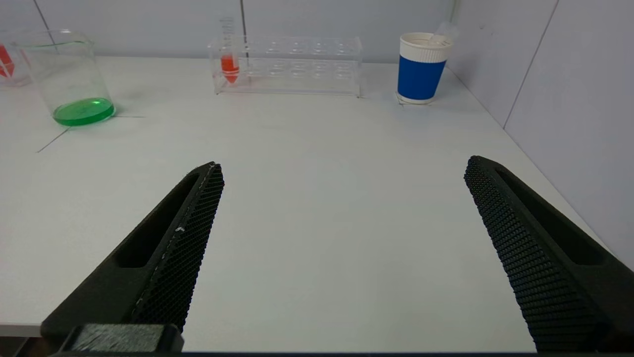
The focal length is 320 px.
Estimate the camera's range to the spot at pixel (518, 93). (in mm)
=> 422 millimetres
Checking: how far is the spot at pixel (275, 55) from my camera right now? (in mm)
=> 669 millimetres
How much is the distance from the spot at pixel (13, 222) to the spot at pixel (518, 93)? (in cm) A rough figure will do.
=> 58 centimetres
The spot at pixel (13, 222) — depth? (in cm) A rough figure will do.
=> 29 centimetres
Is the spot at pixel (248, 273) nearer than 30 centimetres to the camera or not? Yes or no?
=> yes
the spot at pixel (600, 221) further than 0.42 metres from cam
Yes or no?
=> no
